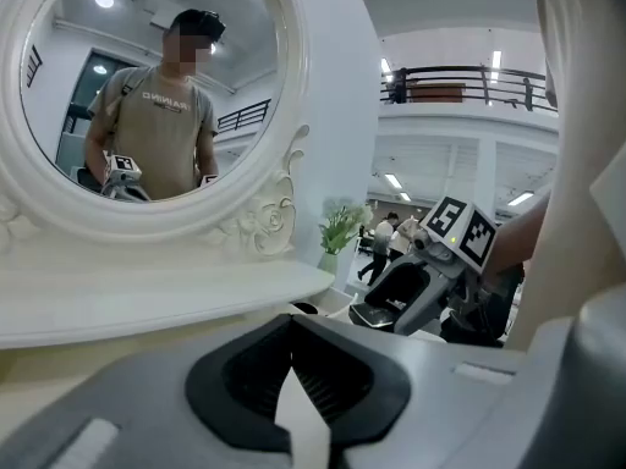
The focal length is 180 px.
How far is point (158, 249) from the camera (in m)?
0.234
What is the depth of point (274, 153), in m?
0.347
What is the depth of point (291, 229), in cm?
44.6
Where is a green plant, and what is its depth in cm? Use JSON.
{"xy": [344, 216], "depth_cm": 45.5}
